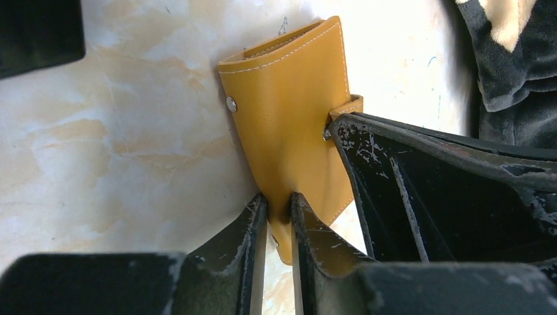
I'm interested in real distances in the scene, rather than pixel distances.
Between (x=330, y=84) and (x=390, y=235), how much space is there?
0.073 meters

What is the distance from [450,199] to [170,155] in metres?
0.100

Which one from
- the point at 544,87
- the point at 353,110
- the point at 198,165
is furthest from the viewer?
the point at 544,87

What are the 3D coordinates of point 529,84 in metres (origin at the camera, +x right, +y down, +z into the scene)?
(0.238, -0.069, 0.292)

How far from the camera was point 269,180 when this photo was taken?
135 mm

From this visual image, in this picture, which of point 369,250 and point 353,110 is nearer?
point 369,250

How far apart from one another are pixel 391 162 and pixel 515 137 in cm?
30.3

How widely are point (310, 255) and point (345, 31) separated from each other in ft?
0.464

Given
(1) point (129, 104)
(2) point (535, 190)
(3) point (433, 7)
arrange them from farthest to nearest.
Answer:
(3) point (433, 7), (1) point (129, 104), (2) point (535, 190)

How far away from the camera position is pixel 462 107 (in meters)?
0.364

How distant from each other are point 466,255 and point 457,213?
14 millimetres

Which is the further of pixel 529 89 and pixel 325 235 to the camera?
pixel 529 89

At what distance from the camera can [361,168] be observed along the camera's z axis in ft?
0.447

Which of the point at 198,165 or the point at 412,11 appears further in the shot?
the point at 412,11

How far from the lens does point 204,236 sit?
0.134 m

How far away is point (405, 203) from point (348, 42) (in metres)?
0.107

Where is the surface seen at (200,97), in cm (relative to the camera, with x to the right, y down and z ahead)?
(-3.0, -2.3, 12.0)

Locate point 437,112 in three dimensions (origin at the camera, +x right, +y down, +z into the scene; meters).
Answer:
(0.158, -0.045, 0.308)

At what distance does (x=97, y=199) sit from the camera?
3.95 inches

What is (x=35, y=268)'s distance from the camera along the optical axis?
0.033 metres

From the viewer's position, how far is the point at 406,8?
0.731 ft

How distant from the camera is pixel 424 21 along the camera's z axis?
247 millimetres

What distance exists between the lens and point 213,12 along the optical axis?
0.384 ft
